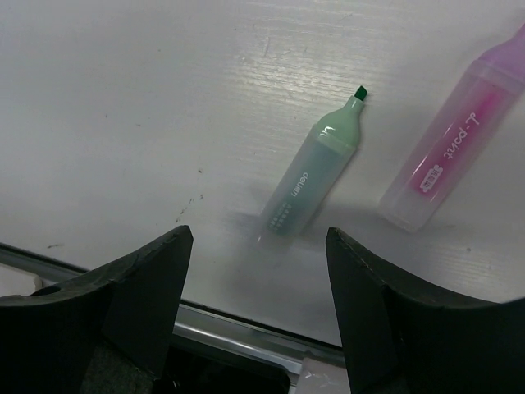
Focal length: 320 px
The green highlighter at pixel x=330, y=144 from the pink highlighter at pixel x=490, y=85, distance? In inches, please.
About 2.8 in
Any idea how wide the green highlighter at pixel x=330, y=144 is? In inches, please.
About 1.0 in
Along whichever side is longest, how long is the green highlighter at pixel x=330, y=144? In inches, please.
About 4.0 in
